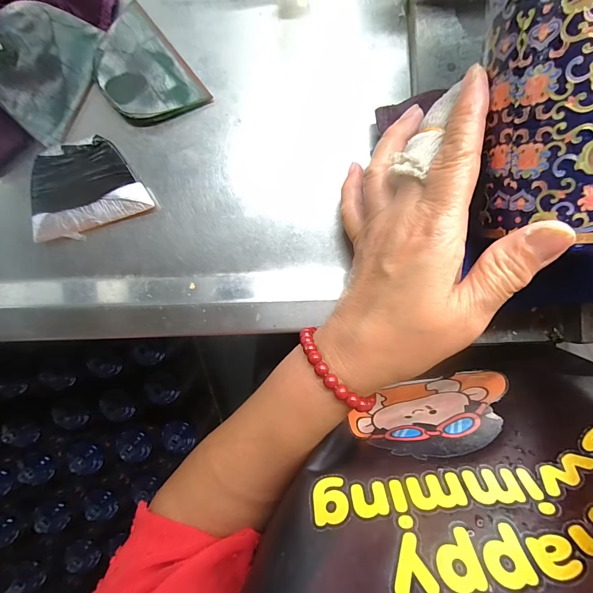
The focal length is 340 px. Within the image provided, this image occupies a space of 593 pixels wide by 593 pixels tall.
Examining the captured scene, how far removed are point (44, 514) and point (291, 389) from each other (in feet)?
2.77

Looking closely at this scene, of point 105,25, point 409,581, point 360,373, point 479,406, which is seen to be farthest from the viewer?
point 105,25

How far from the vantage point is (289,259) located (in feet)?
0.82

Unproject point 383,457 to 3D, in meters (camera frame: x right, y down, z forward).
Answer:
(0.048, 0.089, 0.183)

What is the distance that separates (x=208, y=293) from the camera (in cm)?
24.5

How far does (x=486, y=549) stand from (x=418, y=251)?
5.12 inches

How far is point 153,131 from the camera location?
250mm

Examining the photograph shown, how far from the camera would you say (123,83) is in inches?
9.43

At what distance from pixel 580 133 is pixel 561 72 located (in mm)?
25

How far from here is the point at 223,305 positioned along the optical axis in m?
0.24

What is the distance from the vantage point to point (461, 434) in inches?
7.76

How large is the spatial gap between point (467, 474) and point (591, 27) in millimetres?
193

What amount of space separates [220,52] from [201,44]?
1.4 cm

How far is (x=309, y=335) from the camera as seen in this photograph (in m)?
0.20

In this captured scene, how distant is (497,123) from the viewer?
0.503 ft

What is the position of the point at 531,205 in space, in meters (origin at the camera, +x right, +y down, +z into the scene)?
(0.105, -0.040, 0.149)

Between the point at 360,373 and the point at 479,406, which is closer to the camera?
the point at 360,373

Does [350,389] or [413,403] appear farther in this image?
[413,403]

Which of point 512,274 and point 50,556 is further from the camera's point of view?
point 50,556

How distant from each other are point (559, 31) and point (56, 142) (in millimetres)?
299

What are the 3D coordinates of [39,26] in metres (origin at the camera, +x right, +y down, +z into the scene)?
(-0.169, -0.177, 0.229)

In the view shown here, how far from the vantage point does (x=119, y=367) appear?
2.331ft

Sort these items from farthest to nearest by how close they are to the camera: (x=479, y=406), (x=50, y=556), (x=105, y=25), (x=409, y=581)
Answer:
(x=50, y=556)
(x=105, y=25)
(x=479, y=406)
(x=409, y=581)
